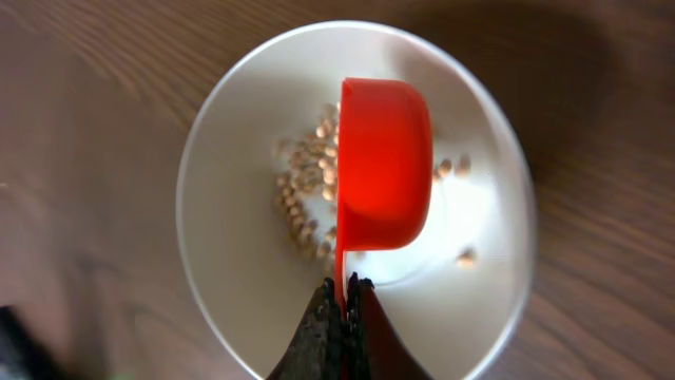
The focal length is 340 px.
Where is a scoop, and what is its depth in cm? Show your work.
Location: (385, 163)
Edge pixels: (338, 194), (429, 196)
Size in the image = sqrt((429 - 338)**2 + (196 - 194)**2) = 91 px
Physical size ~ 2.8 cm
Depth = focal length * physical size / size in the image = 340 * 2.8 / 91 = 10.5 cm
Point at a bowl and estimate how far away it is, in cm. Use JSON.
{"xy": [454, 304], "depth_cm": 16.6}
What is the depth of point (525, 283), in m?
0.11
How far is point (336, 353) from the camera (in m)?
0.07
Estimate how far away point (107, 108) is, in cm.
37.5
